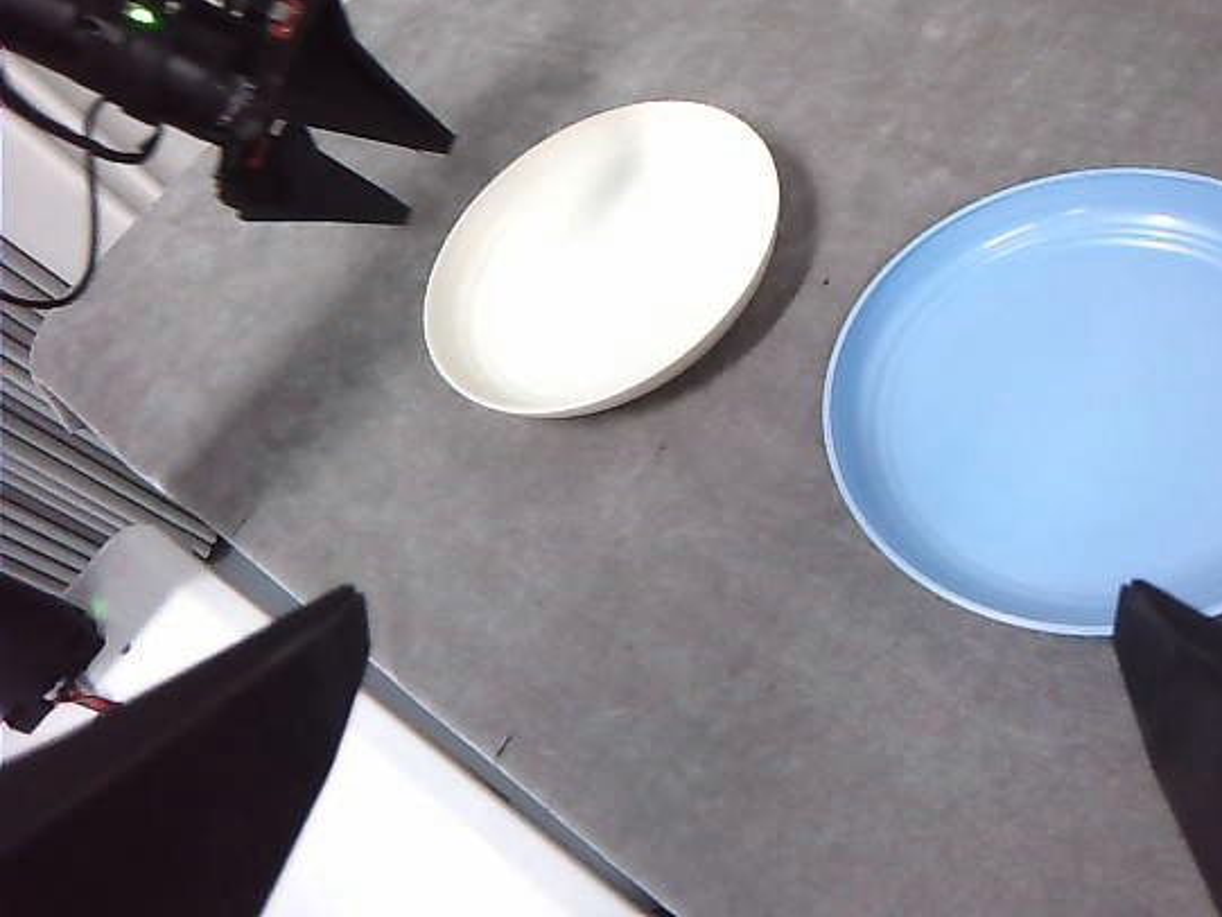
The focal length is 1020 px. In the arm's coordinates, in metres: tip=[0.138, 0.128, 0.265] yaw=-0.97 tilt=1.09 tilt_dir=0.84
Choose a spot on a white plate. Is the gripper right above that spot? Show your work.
White plate: at (611, 256)
Going straight down, the gripper lands: below the picture
Gap right in the picture ≈ -0.175 m
Gap up in the picture ≈ 0.328 m
Picture right, in the arm's axes = (cos(yaw), sin(yaw)) = (cos(-0.97), sin(-0.97)) = (0.565, -0.825)
Picture up, in the arm's axes = (-sin(yaw), cos(yaw)) = (0.825, 0.565)
Move = gap right * picture right + gap up * picture up = -0.175 * (0.565, -0.825) + 0.328 * (0.825, 0.565) = (0.172, 0.330) m
Target = tip + move = (0.138, 0.128) + (0.172, 0.330) = (0.310, 0.458) m
Length of the move = sqrt(0.172^2 + 0.330^2) = 0.372 m
Lined up (within 0.02 m)? 0.372 >= 0.02, so no
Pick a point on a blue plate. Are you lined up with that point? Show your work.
Blue plate: at (1116, 376)
Going straight down, the gripper lands: below the picture
Gap right in the picture ≈ 0.053 m
Gap up in the picture ≈ 0.190 m
Picture right, in the arm's axes = (cos(yaw), sin(yaw)) = (cos(-0.97), sin(-0.97)) = (0.565, -0.825)
Picture up, in the arm's axes = (-sin(yaw), cos(yaw)) = (0.825, 0.565)
Move = gap right * picture right + gap up * picture up = 0.053 * (0.565, -0.825) + 0.190 * (0.825, 0.565) = (0.187, 0.064) m
Target = tip + move = (0.138, 0.128) + (0.187, 0.064) = (0.325, 0.192) m
Length of the move = sqrt(0.187^2 + 0.064^2) = 0.198 m
Lined up (within 0.02 m)? 0.198 >= 0.02, so no
